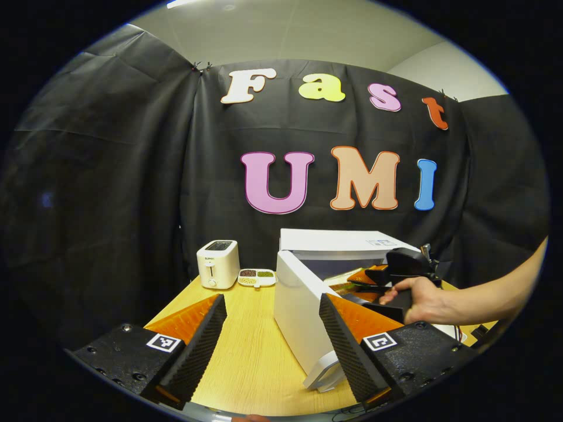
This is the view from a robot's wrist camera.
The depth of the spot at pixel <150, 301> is 51.5 centimeters.
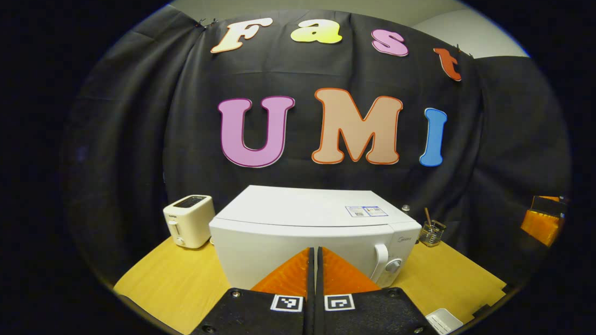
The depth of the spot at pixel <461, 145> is 54.1 centimeters.
